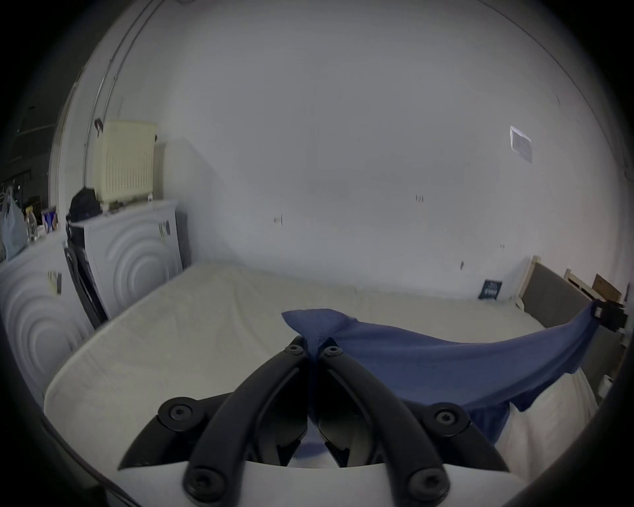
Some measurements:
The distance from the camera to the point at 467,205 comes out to 70.5 cm.
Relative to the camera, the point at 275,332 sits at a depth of 52.6 cm.
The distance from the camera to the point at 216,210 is 92.9 cm.
